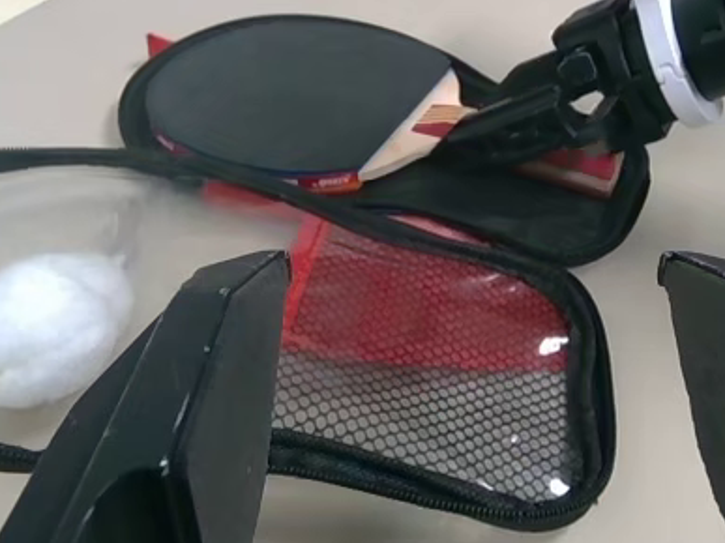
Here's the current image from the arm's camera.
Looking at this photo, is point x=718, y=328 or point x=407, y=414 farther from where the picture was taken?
point x=407, y=414
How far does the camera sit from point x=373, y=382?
24.6 centimeters
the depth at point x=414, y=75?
39.1 centimeters
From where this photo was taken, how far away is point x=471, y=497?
20.6 centimeters
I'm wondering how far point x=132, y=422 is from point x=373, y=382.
18.3 centimeters
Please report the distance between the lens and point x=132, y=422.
6.6 centimeters
